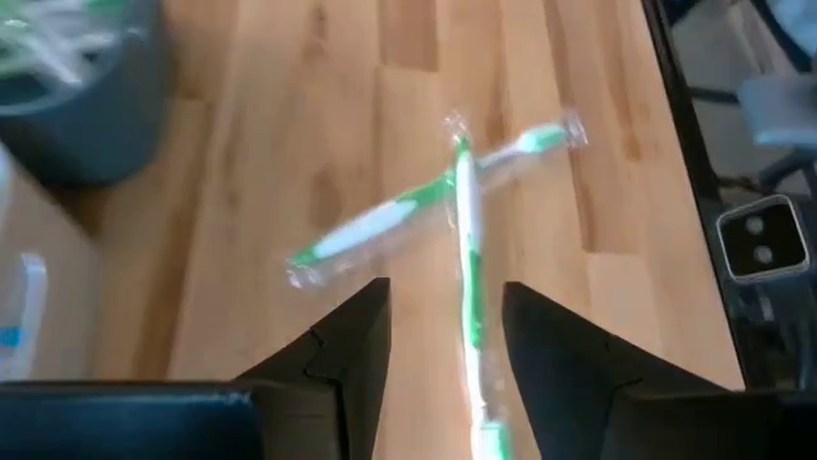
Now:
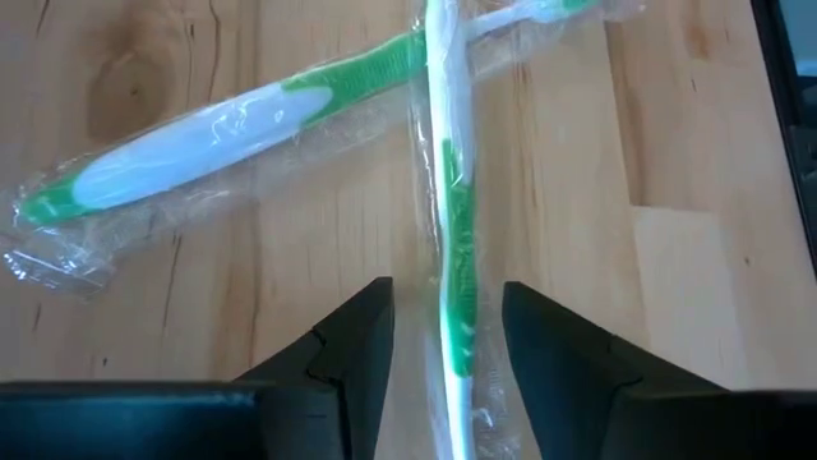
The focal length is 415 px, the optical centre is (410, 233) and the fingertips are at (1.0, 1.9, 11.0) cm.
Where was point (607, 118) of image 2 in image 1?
[568, 202]
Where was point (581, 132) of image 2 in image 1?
[552, 212]
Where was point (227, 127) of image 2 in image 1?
[371, 221]
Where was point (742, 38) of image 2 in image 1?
[666, 149]
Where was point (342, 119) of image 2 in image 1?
[423, 218]
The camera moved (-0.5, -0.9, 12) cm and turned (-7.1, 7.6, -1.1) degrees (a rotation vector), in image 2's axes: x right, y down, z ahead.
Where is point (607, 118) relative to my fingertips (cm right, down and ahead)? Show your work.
Match in image 1: (568, 202)
Lens distortion: small
With the camera's turn undone = (568, 202) rotated by (7.1, -7.6, 1.1) degrees = (511, 154)
Disparity in x = 511 - 607 = -96 px
Pixels from centre = 511 - 410 = 101 px
Depth = (focal length × move right - pixels from centre × move ahead) / disparity = (415 × (-0.5) - 101 × 12) / (-96) = (-207.5 - 1212) / (-96) = -1419.5 / (-96) = 14.8 cm
Right of the camera = (x - centre x) × depth / focal length = (607 - 410) × 14.8 / 415 = 7.0 cm
Down from the camera = (y - centre y) × depth / focal length = (118 - 233) × 14.8 / 415 = -4.1 cm
Offset = (right, down, depth) - fingertips = (7.0, -4.1, 14.8) - (1.0, 1.9, 11.0) = (6.0, -6.0, 3.8) cm
Would closing now pinch that exact spot? no
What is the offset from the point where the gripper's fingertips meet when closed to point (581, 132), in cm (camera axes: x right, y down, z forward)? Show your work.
Match in image 1: (552, 212)
Lens distortion: small
With the camera's turn undone = (552, 212) rotated by (7.1, -7.6, 1.1) degrees = (495, 164)
Disparity in x = 495 - 581 = -86 px
Pixels from centre = 495 - 410 = 85 px
Depth = (focal length × move right - pixels from centre × move ahead) / disparity = (415 × (-0.5) - 85 × 12) / (-86) = (-207.5 - 1020) / (-86) = -1227.5 / (-86) = 14.3 cm
Right of the camera = (x - centre x) × depth / focal length = (581 - 410) × 14.3 / 415 = 5.9 cm
Down from the camera = (y - centre y) × depth / focal length = (132 - 233) × 14.3 / 415 = -3.5 cm
Offset = (right, down, depth) - fingertips = (5.9, -3.5, 14.3) - (1.0, 1.9, 11.0) = (4.9, -5.4, 3.3) cm
Would closing now pinch that exact spot? no
